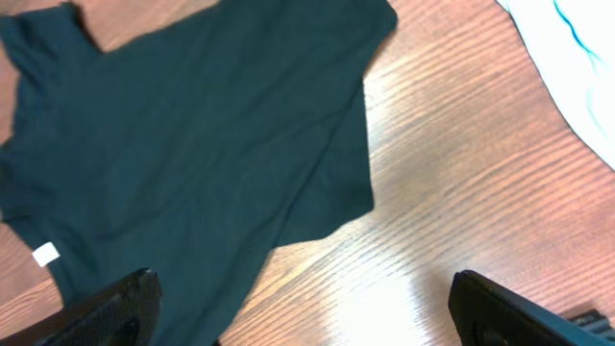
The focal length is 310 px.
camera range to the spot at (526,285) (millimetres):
373
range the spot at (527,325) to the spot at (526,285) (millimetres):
394
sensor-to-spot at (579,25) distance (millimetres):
334
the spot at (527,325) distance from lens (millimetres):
64
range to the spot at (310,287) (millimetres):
421
